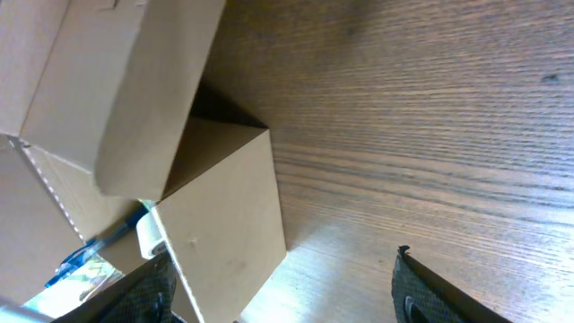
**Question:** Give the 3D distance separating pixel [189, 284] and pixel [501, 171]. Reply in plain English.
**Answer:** 183 millimeters

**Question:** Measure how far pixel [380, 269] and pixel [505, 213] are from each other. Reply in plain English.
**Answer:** My estimate is 101 millimeters.

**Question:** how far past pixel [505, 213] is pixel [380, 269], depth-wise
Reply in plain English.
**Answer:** Pixel [380, 269] is farther by 72 millimeters.

